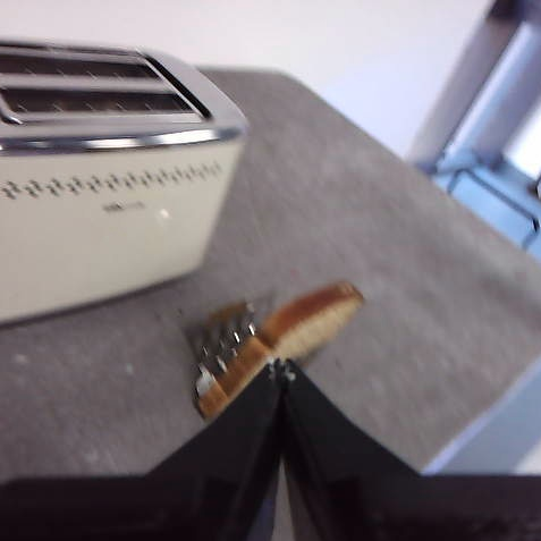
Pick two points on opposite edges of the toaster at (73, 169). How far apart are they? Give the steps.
Actual span ≈ 21.9 cm
Edges: (65, 308), (81, 46)
Span in the image = sqrt((81 - 65)^2 + (308 - 46)^2) = 262 px
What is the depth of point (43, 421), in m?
0.37
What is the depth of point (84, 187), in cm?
35.3
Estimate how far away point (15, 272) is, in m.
0.37
